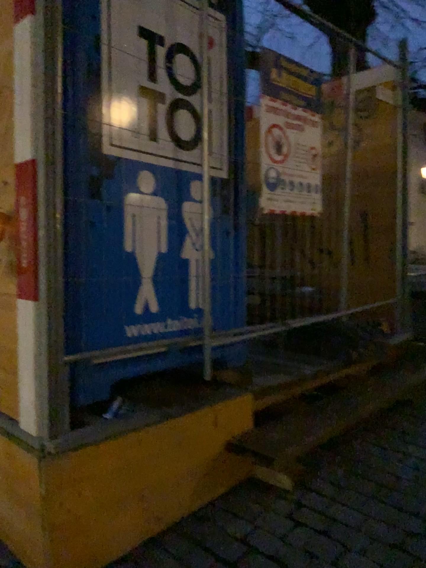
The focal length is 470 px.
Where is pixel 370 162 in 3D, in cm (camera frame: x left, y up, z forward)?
(-129, 94, 386)

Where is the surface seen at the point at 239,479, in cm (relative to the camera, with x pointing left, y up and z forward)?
(-14, -100, 236)

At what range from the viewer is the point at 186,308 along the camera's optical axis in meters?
2.31

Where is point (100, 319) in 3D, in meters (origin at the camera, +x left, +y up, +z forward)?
(0.46, -0.17, 1.94)

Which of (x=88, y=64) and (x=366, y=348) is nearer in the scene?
(x=88, y=64)

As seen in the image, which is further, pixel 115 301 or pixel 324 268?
pixel 324 268

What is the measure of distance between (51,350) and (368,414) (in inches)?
82.3

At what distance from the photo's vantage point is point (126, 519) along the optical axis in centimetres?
187

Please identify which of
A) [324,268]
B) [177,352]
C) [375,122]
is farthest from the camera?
[324,268]

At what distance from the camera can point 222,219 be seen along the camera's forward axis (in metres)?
2.43

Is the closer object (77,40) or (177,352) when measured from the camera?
(77,40)

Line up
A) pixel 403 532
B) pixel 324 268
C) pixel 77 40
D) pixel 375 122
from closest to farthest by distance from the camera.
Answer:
pixel 77 40 → pixel 403 532 → pixel 375 122 → pixel 324 268

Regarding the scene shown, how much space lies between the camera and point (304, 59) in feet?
9.23

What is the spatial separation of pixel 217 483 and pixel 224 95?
1.93 metres

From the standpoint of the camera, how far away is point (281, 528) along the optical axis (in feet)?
6.55

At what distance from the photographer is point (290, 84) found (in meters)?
2.70

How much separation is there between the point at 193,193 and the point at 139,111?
46 centimetres

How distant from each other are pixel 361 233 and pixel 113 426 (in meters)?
2.83

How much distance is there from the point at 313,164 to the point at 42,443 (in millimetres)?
2182

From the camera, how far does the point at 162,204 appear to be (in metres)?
2.16

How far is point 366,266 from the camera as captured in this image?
3920 mm

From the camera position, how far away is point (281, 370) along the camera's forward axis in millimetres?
2916

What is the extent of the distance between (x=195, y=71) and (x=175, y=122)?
1.02ft
